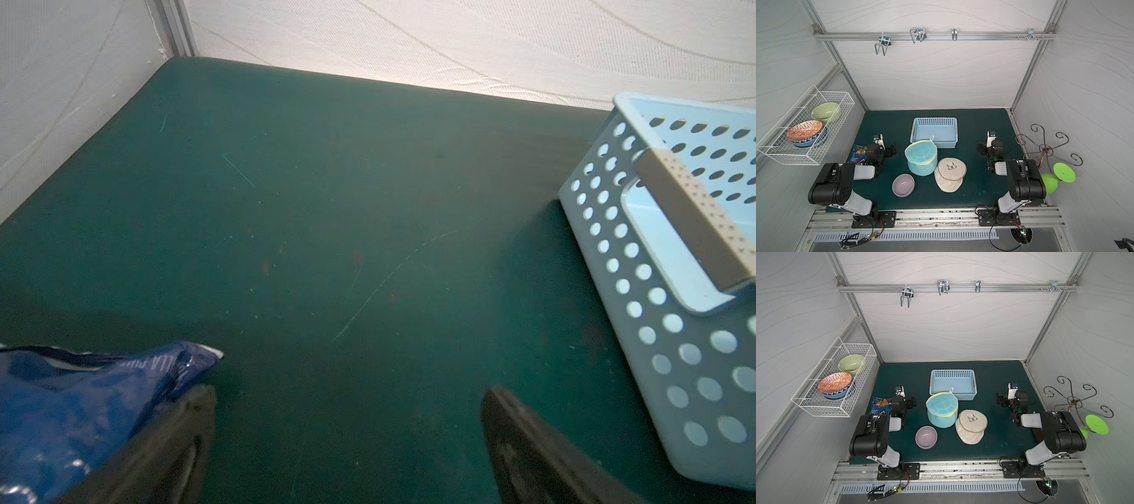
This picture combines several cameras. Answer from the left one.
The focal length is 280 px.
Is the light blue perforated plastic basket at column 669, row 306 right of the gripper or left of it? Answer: Right.
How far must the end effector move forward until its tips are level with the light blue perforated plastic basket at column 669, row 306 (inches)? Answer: Approx. 2 in.
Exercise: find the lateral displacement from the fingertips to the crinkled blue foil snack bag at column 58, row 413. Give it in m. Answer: 0.10 m left.
